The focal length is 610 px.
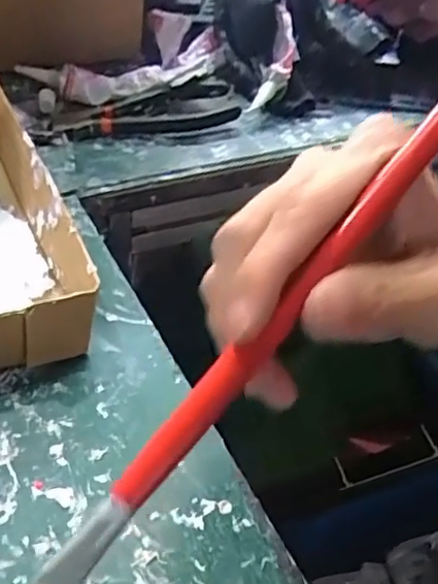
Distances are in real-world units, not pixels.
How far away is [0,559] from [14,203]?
0.25m

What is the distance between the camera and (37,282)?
0.35m

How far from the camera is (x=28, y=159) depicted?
398mm

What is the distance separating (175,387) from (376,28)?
1.277 feet

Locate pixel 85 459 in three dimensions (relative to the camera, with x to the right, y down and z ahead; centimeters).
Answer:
(-6.0, 7.4, 25.8)

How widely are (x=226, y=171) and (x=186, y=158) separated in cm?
3.0

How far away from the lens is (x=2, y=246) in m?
0.37

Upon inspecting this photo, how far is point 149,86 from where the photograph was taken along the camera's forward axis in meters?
0.51

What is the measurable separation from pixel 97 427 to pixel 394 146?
164 millimetres

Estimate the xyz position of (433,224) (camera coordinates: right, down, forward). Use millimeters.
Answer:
(67, -18, 217)

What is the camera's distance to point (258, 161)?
1.576 ft

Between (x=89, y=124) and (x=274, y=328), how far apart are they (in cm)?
33.9

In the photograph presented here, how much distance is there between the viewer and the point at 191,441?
16.9 cm

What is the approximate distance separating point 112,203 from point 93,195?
0.01 m

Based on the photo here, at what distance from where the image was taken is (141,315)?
1.113 ft

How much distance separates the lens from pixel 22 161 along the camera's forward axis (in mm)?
400

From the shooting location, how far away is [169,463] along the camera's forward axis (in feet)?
0.55

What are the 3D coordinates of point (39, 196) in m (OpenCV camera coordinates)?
(-0.108, -0.053, 0.379)
